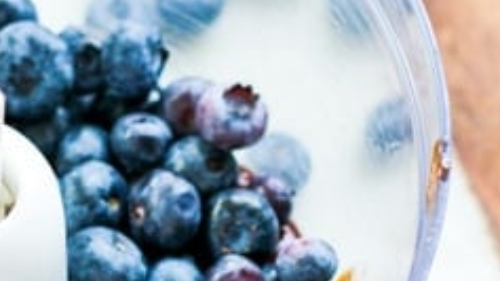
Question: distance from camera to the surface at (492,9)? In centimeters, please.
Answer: 56 cm

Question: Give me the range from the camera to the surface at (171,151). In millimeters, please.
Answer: 497 mm

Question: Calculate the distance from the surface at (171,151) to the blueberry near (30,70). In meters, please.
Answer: 0.03 m

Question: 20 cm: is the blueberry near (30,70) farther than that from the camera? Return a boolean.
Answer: True

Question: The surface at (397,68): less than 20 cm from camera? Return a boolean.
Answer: False

